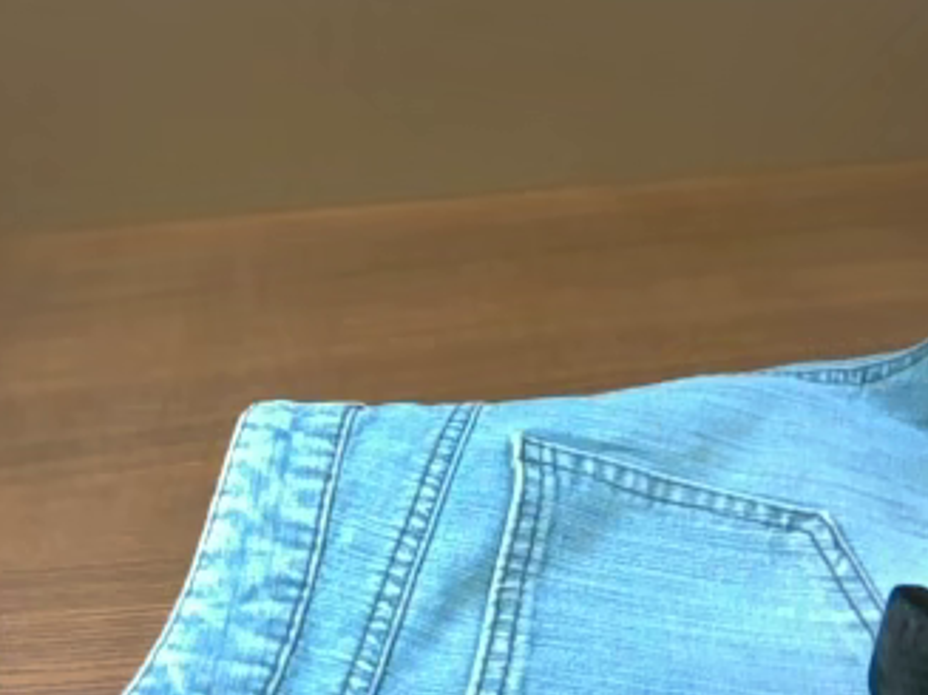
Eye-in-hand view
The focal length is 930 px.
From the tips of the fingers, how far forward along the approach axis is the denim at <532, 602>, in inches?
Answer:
5.7 inches
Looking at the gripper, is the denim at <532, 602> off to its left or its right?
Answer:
right
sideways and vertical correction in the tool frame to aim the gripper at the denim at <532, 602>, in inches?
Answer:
1.2 inches to the right, 5.4 inches down
